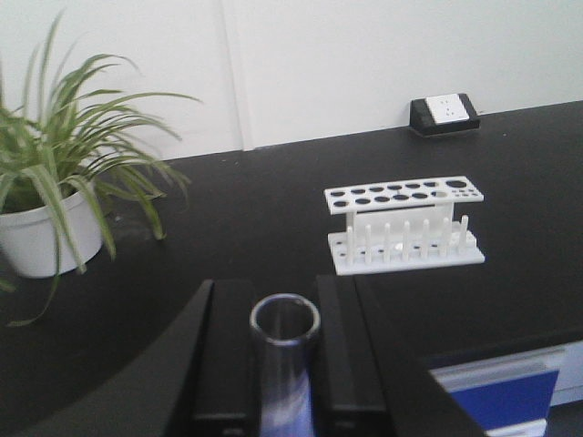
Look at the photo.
> For this image, determine the depth of the surface at (x=22, y=276). Answer in a sentence.
The picture puts the surface at (x=22, y=276) at a depth of 28.4 inches.
> In this photo, does the surface at (x=170, y=404) lie less than 1 inch from the point the shot was taken from?
No
> How far back from the lens is the surface at (x=90, y=243)? Answer in a sentence.
The depth of the surface at (x=90, y=243) is 29.3 inches.
